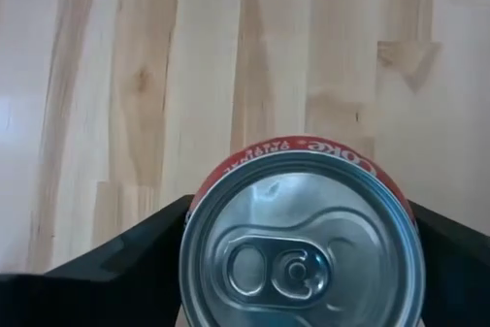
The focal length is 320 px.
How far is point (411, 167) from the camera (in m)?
0.19
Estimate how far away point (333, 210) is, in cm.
7.3
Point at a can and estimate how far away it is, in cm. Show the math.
Position in the image: (301, 255)
Opposite edges: (185, 231), (415, 231)
Size in pixels = 415 − 185 = 230 px
True size ≈ 5.4 cm
Distance from the camera = focal length × true size / size in pixels = 320 × 5.4 / 230 = 7.5 cm
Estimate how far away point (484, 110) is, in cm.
19.0
